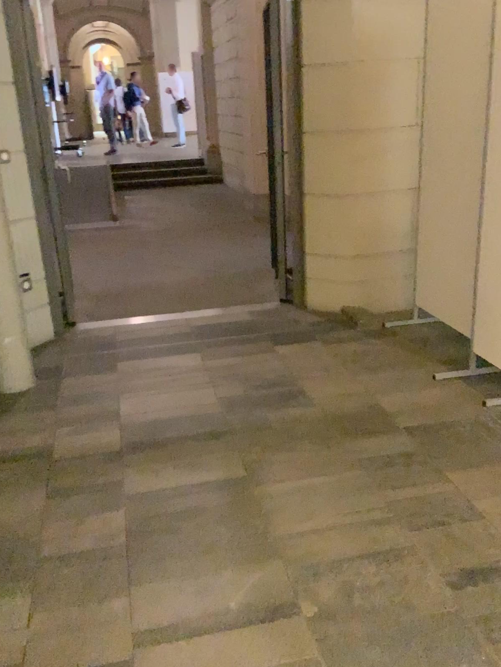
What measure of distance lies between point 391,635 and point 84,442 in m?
1.67

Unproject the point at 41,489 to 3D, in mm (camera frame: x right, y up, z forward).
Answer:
(-841, -626, 2699)

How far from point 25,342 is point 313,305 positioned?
6.42 ft

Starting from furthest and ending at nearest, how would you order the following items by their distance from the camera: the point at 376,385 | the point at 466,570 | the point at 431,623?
the point at 376,385
the point at 466,570
the point at 431,623

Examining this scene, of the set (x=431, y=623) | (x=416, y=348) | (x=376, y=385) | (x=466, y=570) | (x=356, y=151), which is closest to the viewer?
(x=431, y=623)

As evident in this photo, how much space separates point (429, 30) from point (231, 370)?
226cm

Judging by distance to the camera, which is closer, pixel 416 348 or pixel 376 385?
pixel 376 385

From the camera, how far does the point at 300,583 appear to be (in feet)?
6.97

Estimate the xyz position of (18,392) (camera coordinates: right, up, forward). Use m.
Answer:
(-1.24, -0.32, 3.60)

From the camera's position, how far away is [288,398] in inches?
134

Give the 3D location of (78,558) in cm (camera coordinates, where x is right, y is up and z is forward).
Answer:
(-58, -76, 228)

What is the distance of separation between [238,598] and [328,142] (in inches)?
120

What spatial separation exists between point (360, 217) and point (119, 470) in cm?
247

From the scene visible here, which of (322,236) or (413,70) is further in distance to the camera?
(322,236)

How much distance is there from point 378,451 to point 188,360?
1454 millimetres

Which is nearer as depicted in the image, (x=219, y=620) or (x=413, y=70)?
(x=219, y=620)

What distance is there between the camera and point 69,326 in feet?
15.1

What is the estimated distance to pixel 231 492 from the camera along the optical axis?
8.62ft

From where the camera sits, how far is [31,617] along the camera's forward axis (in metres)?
2.04

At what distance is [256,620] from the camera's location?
1980 mm

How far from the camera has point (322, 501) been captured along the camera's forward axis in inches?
99.8

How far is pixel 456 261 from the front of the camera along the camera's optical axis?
372cm

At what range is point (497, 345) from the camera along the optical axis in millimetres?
3268
